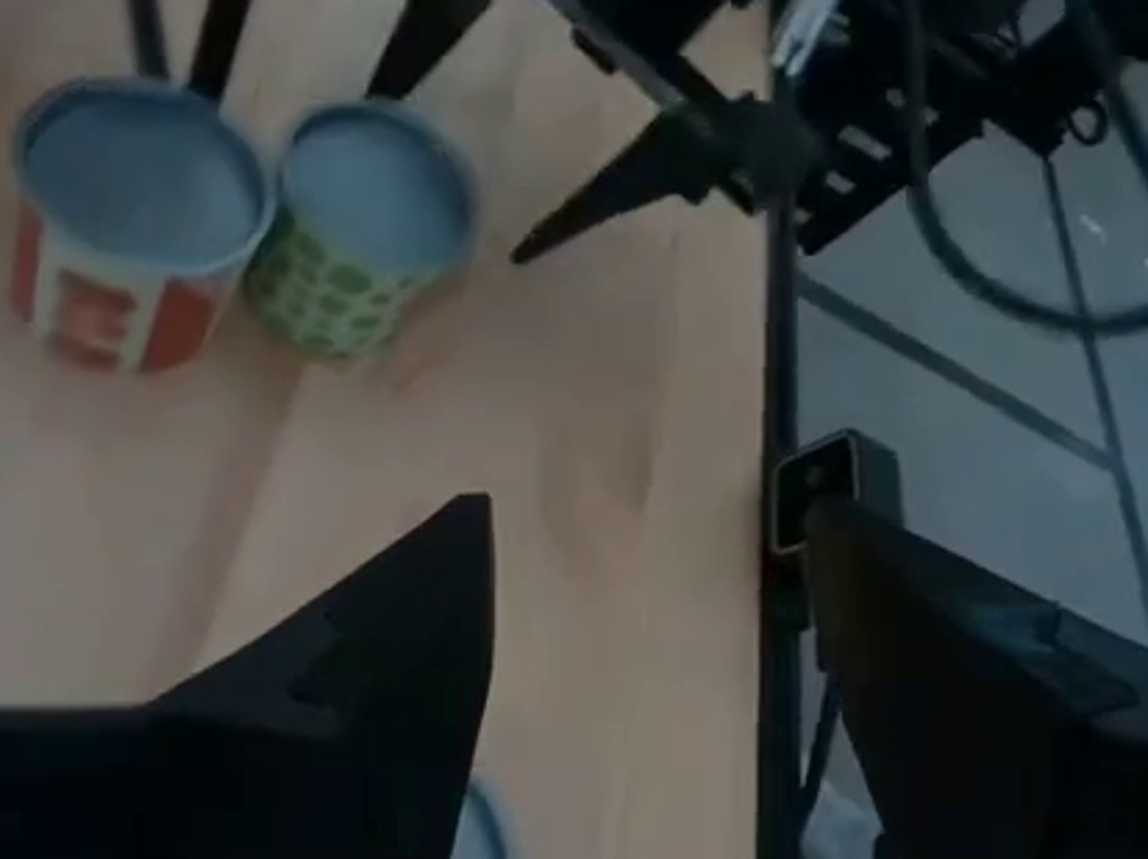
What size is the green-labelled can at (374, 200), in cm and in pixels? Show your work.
Physical size: about 8.4 cm
Edges: (260, 319), (438, 135)
Size in the image = sqrt((438 - 260)^2 + (319 - 135)^2) = 256 px
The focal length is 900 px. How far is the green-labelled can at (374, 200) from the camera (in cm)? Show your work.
Depth = focal length * physical size / size in the image = 900 * 8.4 / 256 = 29.5 cm
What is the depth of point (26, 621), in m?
0.223
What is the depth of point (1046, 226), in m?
2.529
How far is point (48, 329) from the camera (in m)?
0.252
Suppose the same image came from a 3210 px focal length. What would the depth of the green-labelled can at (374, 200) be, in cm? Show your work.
Depth = focal length * physical size / size in the image = 3210 * 8.4 / 256 = 105.3 cm
